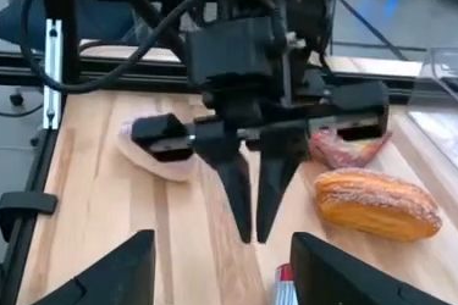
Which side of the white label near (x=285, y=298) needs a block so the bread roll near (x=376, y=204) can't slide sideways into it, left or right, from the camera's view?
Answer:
Right.
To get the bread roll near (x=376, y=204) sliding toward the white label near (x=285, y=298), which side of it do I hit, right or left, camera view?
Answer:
Right.
